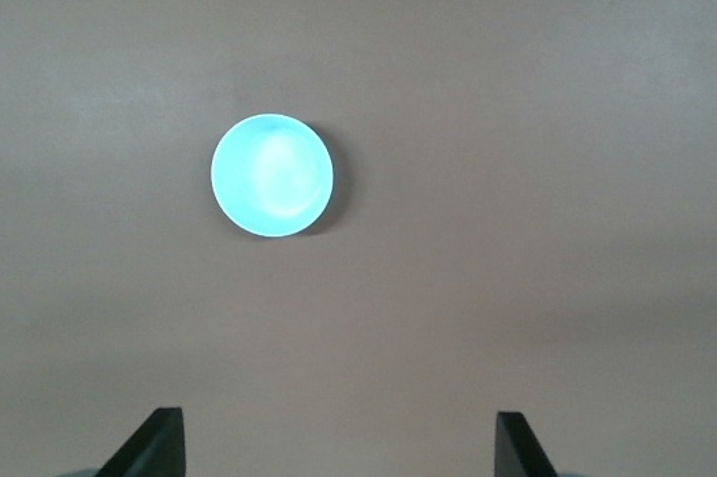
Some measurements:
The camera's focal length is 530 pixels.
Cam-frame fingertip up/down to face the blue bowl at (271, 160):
Up.
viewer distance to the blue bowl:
55.4 cm.
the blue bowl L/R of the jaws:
Left.
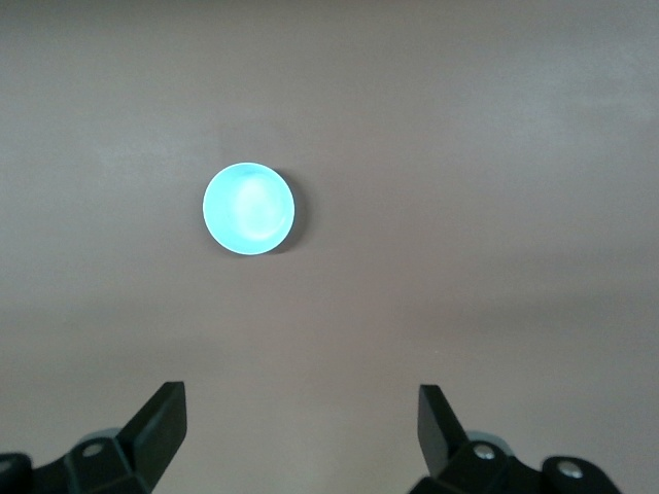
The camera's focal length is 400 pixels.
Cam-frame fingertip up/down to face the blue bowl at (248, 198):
Up.
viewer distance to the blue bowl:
55.6 cm.
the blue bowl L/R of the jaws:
Left.
